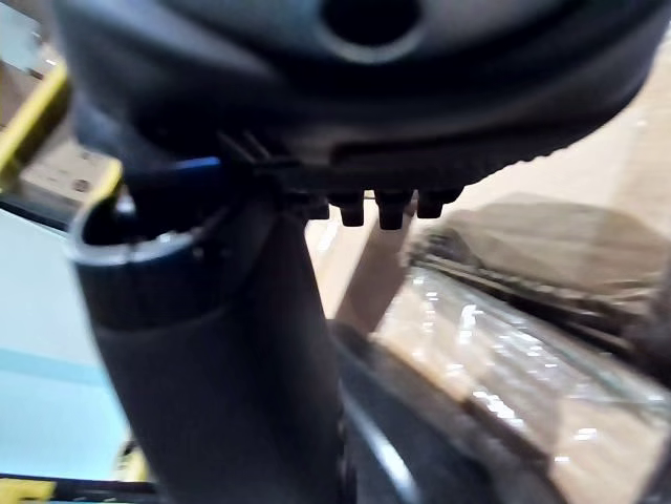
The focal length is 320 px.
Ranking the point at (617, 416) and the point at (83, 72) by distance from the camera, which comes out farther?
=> the point at (617, 416)
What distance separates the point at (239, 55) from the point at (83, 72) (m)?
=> approximately 0.025 m
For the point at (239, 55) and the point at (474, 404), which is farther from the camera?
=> the point at (474, 404)
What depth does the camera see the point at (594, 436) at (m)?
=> approximately 0.102 m
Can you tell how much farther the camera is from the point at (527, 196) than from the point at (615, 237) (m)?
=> approximately 0.034 m
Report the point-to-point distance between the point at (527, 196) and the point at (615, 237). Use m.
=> approximately 0.043 m
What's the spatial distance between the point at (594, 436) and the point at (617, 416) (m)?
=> approximately 0.009 m
